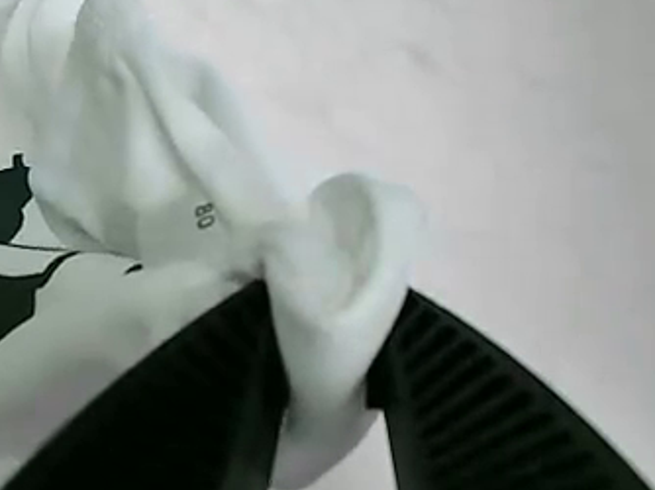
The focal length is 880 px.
Q: Need depth of the surface at [422, 110] from the camera.
A: 26.1 centimeters.
Q: What's the distance to the surface at [503, 441] from the camera position?
A: 9.8 centimeters.
Q: What is the Euclidean distance between the surface at [401, 179] and the surface at [503, 441]?
A: 17.4 centimeters.
Q: Compute the norm of the vector from the surface at [422, 110] to the surface at [189, 49].
A: 7.4 centimeters.
Q: Estimate the distance that separates the surface at [357, 467] and the surface at [559, 332].
A: 7.8 centimeters.
Q: What's the distance to the surface at [401, 179] from the camera position?
A: 26.7 centimeters.
